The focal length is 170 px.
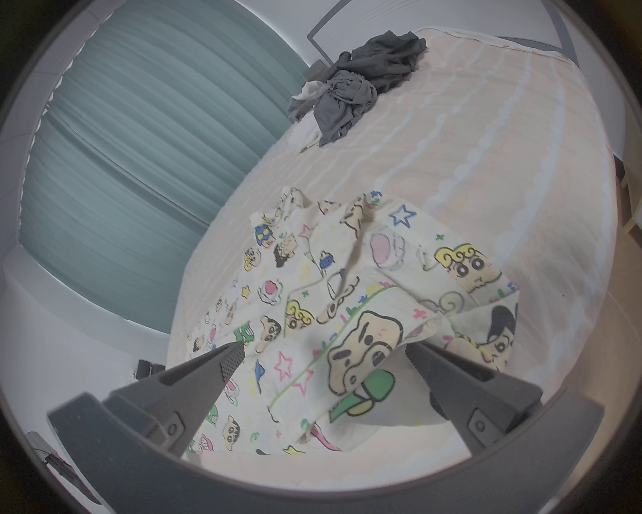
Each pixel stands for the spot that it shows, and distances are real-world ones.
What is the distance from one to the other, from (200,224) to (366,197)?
165.6cm

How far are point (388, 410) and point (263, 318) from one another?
18.2 cm

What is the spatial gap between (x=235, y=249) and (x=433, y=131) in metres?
0.514

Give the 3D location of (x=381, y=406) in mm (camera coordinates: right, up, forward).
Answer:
(40, -98, 89)

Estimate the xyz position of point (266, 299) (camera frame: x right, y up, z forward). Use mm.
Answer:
(-79, -62, 246)

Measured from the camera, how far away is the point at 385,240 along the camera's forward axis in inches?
6.28

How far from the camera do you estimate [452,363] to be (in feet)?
0.178

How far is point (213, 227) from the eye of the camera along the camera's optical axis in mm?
1021

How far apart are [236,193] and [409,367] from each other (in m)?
1.205

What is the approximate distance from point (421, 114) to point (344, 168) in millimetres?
169

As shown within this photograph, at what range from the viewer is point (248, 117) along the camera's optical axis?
1.099 m

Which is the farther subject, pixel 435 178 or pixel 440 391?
pixel 435 178

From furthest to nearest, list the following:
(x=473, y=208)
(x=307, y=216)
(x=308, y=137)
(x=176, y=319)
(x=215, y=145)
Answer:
1. (x=215, y=145)
2. (x=176, y=319)
3. (x=308, y=137)
4. (x=307, y=216)
5. (x=473, y=208)

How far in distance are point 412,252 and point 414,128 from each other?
222 millimetres

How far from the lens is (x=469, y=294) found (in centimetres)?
9.7

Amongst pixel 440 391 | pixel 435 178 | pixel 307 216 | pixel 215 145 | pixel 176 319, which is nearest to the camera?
pixel 440 391

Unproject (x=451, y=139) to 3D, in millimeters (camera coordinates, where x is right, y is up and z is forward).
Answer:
(167, 151, 160)

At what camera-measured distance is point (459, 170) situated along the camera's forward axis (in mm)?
141

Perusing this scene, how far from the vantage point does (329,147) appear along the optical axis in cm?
37.6

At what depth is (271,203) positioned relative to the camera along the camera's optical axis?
0.436 m

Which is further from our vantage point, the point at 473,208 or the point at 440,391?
the point at 473,208

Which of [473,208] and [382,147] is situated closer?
[473,208]

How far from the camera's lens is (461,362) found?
0.051 metres
